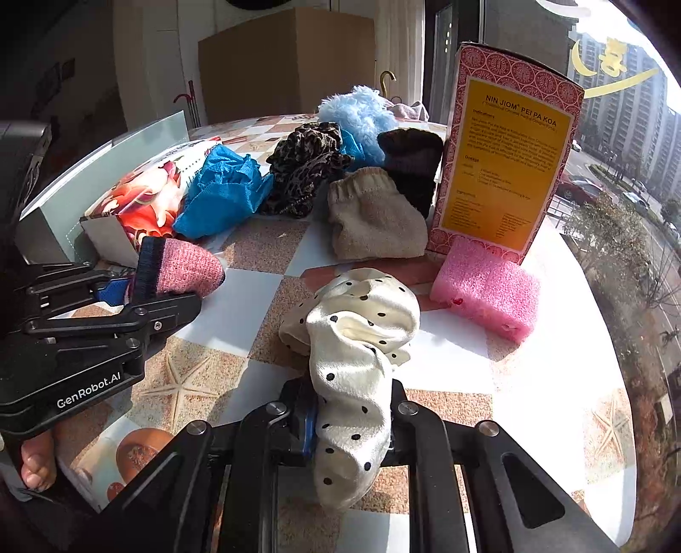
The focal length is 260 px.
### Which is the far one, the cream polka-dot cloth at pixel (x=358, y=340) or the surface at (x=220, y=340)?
surface at (x=220, y=340)

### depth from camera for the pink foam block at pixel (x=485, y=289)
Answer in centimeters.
13.9

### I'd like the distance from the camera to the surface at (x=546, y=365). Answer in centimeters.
12.3

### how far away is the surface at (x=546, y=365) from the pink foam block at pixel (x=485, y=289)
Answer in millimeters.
65

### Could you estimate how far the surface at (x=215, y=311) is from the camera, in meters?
0.155

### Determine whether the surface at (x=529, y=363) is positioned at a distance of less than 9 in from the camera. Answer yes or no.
yes

